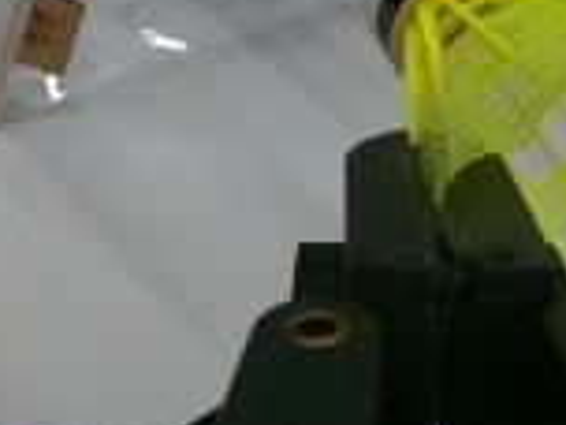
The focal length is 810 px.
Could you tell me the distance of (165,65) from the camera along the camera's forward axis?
0.344 meters

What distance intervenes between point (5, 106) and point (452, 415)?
0.882 ft

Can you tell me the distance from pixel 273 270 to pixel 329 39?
138mm

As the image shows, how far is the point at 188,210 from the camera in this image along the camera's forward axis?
0.297 metres

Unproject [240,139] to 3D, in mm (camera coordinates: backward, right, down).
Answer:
(-324, -16, -29)

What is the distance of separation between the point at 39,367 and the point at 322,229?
10.8 cm

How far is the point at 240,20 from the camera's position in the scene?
37.3cm

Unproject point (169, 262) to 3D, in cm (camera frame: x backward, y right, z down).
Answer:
(-28.0, -3.8, 1.6)

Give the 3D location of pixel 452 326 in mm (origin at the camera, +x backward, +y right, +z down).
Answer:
(-81, 17, 11)

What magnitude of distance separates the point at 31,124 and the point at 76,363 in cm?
10.2

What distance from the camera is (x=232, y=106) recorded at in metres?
0.335

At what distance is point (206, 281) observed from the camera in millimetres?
278

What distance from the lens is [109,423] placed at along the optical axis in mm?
241

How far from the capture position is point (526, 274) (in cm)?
7.6

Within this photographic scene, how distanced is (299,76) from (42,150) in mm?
114

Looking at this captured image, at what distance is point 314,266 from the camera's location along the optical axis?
9.1 centimetres

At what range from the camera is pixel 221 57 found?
0.354 meters
